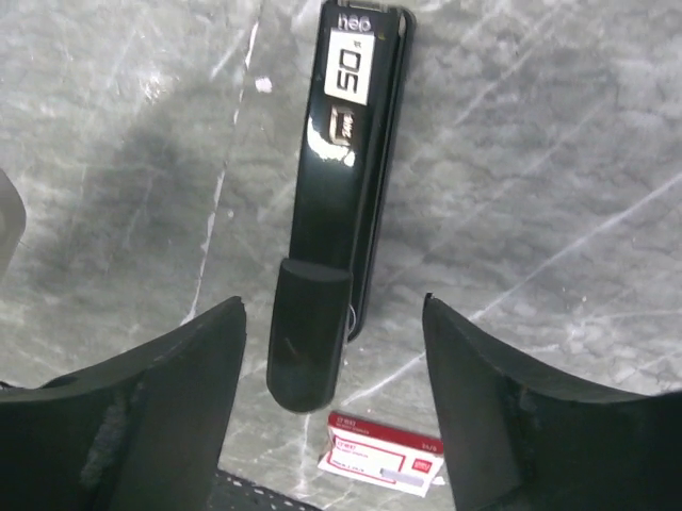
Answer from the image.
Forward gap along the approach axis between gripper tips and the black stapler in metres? 0.047 m
